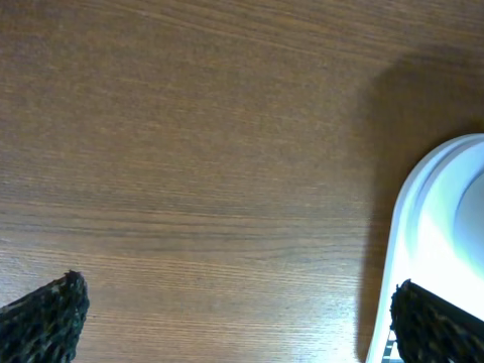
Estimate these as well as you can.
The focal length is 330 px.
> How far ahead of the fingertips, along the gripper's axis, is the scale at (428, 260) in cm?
13.0 cm
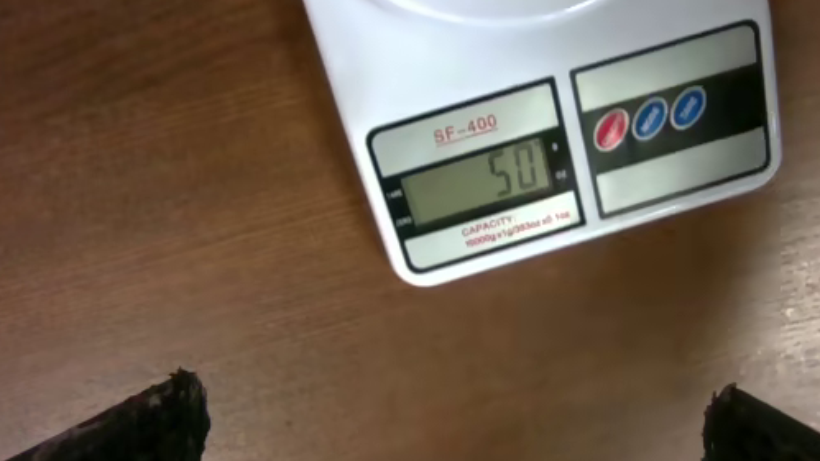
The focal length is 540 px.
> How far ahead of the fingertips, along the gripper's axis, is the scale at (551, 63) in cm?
11.8 cm
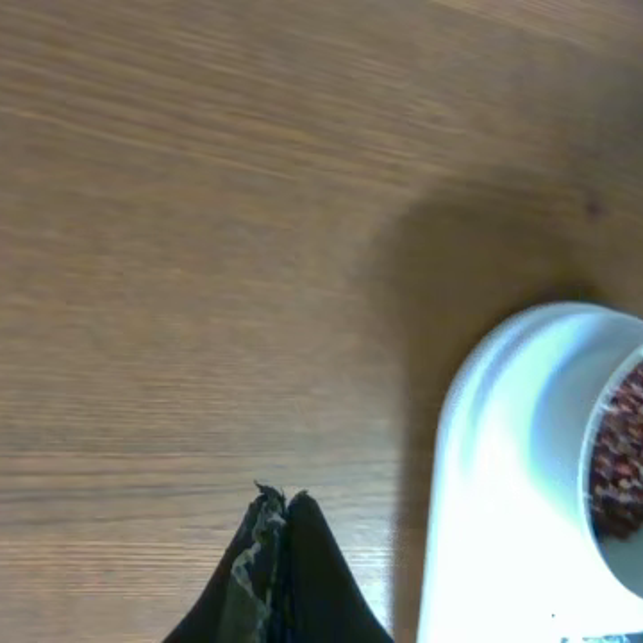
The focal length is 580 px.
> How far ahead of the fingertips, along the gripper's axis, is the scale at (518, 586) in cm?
13.5 cm
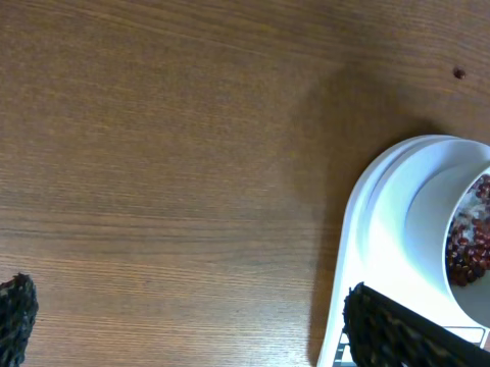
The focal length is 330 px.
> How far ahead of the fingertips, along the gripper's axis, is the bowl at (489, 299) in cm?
11.3 cm
